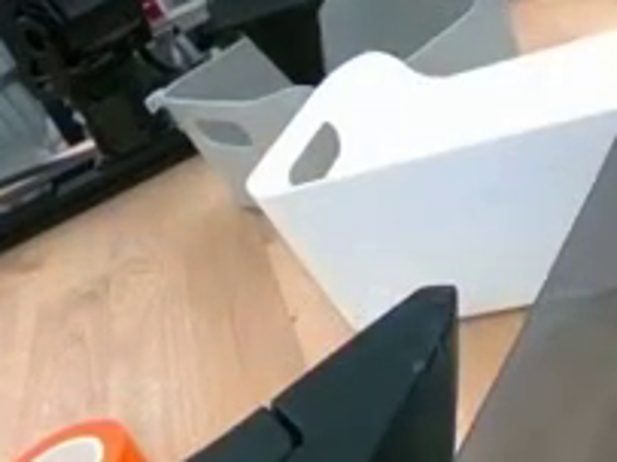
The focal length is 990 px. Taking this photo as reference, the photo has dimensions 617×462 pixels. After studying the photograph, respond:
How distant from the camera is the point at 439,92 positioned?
19.45 inches

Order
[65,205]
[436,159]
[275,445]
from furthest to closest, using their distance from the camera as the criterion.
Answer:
[65,205], [436,159], [275,445]

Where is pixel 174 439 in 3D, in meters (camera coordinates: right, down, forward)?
(-0.053, 0.087, 0.440)

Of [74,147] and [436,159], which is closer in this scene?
[436,159]

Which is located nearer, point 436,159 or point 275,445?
point 275,445

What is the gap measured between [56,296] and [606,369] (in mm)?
441

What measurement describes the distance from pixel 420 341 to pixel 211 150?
0.51m

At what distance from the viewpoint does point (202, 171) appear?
0.72 meters

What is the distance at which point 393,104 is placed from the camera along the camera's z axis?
49.4cm

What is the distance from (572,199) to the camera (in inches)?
13.66

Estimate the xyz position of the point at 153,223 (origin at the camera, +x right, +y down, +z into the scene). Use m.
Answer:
(-0.097, -0.006, 0.676)

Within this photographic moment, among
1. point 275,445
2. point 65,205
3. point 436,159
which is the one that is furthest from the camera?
point 65,205

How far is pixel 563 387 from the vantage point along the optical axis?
250 millimetres

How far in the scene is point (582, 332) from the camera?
0.857ft

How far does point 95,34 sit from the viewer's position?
714 millimetres

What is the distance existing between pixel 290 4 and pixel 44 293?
25.8cm

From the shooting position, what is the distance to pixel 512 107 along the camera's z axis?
0.48m

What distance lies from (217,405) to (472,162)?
0.549 feet

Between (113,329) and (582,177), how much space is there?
12.06 inches

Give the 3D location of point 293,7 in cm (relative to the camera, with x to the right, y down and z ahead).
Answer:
(-0.7, -12.4, 55.1)

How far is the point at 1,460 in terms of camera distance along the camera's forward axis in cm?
50.0

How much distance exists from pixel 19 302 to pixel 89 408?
0.18m
